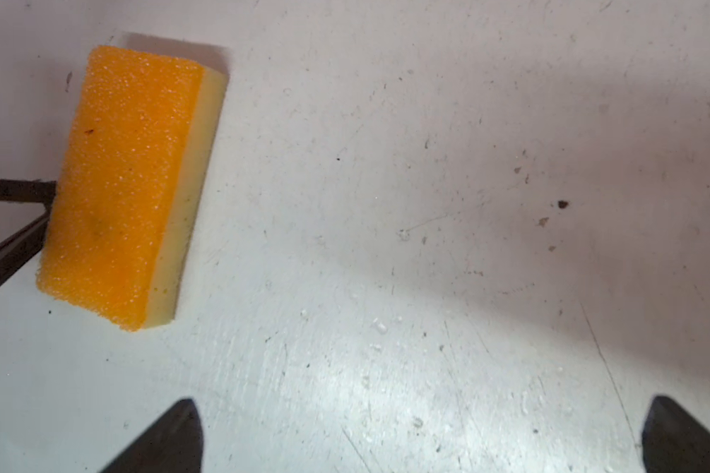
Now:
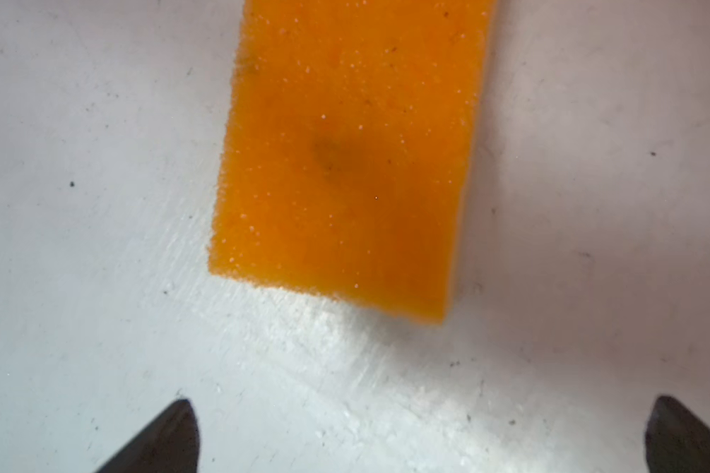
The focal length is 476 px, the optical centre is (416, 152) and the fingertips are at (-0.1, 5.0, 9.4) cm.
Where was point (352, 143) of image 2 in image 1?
[107, 219]
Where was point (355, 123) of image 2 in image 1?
[110, 207]
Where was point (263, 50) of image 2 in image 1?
[72, 166]
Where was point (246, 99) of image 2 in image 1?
[62, 197]
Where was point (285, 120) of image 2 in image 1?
[78, 208]
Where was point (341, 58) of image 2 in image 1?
[109, 170]
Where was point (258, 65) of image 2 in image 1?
[69, 174]
